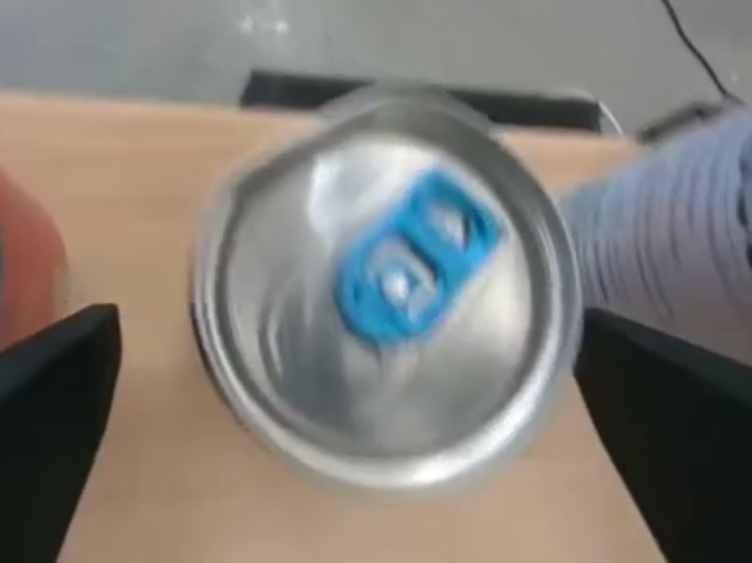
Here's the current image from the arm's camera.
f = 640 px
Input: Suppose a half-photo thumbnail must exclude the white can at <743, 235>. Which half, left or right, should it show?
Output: left
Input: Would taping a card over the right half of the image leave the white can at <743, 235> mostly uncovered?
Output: no
